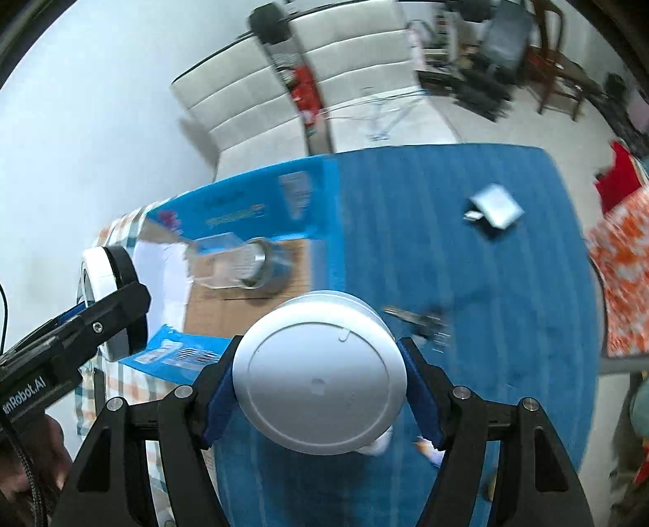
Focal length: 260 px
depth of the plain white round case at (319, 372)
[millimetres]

approximately 86 millimetres

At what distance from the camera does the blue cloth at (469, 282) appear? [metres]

approximately 0.287 metres

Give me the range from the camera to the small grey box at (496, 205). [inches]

approximately 11.0 inches

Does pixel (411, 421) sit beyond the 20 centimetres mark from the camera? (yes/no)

yes

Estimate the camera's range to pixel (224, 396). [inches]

approximately 3.2 inches

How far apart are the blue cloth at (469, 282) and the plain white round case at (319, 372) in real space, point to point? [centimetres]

approximately 27.2 centimetres

